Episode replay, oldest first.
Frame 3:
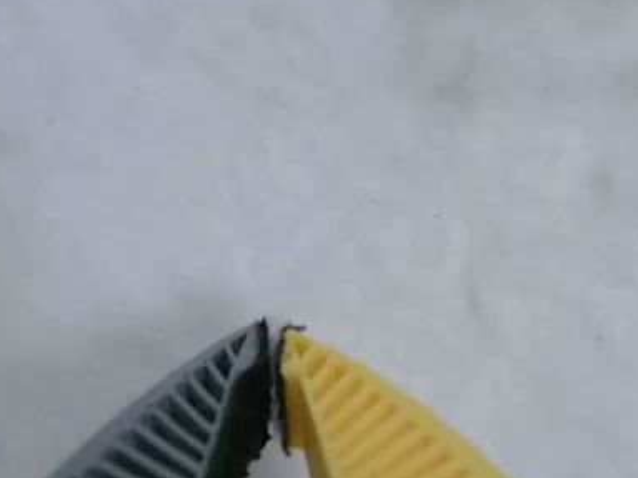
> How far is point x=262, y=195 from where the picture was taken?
15.1 centimeters.
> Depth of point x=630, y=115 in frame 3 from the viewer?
14.0 centimeters.
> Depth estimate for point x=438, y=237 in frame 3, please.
14.4 centimeters.
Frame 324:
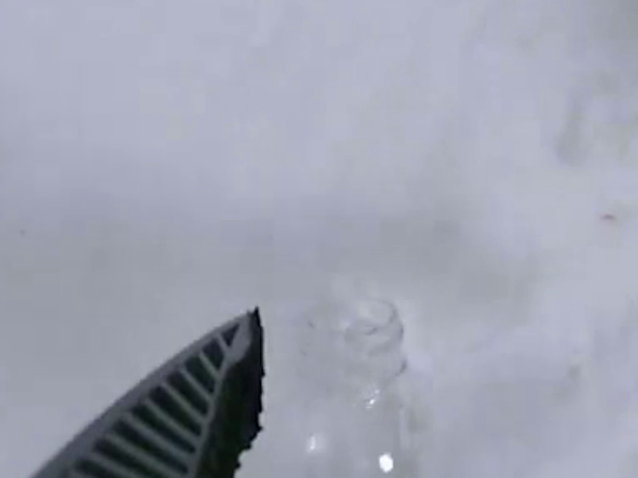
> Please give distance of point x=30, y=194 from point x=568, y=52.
11.3 centimeters.
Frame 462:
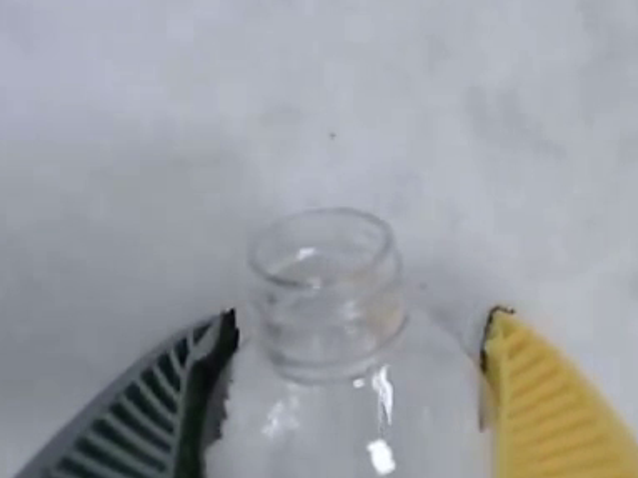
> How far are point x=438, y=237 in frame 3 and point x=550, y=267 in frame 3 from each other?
2.1 centimeters.
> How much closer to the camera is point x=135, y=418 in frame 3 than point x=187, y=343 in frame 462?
4.3 centimeters.
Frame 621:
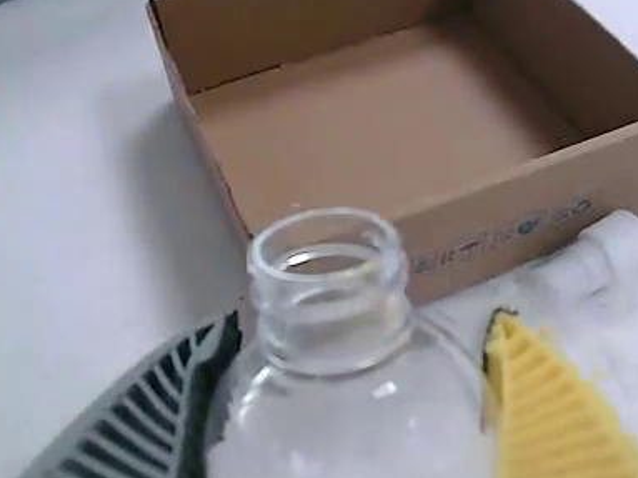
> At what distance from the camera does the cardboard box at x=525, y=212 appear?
24.8 centimeters.
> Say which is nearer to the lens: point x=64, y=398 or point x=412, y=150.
Point x=64, y=398.
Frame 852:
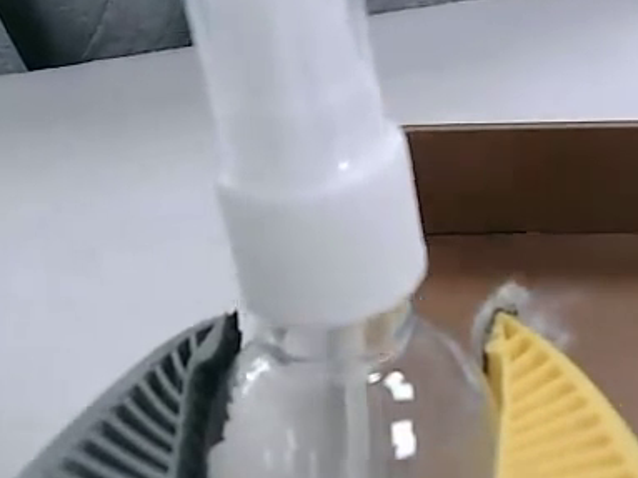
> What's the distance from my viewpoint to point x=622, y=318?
26.5 centimeters.
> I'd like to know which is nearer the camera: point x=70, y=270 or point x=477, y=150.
Point x=477, y=150.
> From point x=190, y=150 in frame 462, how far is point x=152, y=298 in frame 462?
2.9 centimeters.
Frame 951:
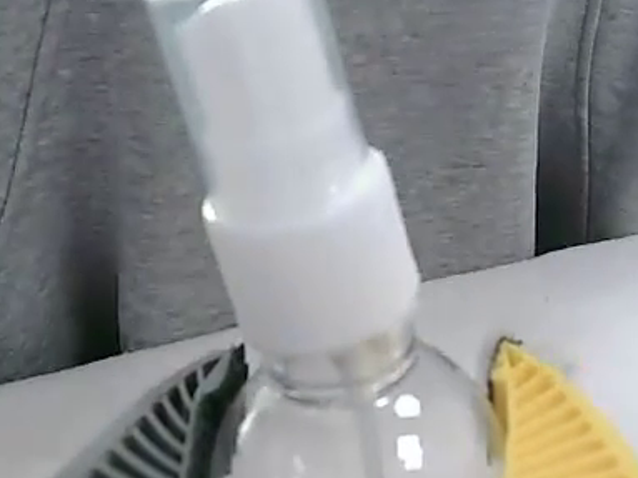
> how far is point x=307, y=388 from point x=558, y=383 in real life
3.9 centimeters.
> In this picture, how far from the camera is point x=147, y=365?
34.5 centimeters.
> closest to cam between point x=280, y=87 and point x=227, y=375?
Point x=280, y=87.
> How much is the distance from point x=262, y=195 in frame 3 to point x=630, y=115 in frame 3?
7.2 centimeters.
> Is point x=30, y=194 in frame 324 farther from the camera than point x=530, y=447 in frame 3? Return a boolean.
True
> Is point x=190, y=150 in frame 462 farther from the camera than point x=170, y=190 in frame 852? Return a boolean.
False
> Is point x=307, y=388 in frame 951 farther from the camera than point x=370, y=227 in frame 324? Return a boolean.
False
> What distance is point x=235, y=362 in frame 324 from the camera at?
11.7 centimeters.
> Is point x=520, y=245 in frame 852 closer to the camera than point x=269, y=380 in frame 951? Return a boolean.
False
